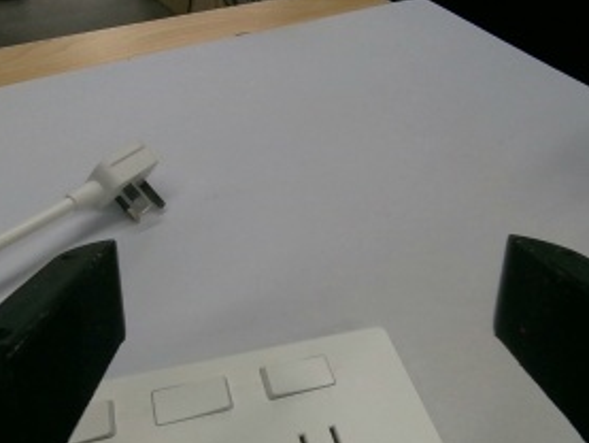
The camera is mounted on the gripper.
[request] Which sits further from the lens, the point at 92,135 or the point at 173,437?
[reply] The point at 92,135
[request] Judging from the image, how far is the point at 145,211 from the point at 402,280?
[reply] 15.4 cm
[request] Pick the farther one: the point at 209,126 or the point at 402,280.
[reply] The point at 209,126
[request] Let me check the distance from the point at 209,126 to the point at 173,437.
[reply] 22.7 cm
[request] I'd like to know the distance between the point at 402,139 and the point at 541,173.
[reply] 10.8 cm
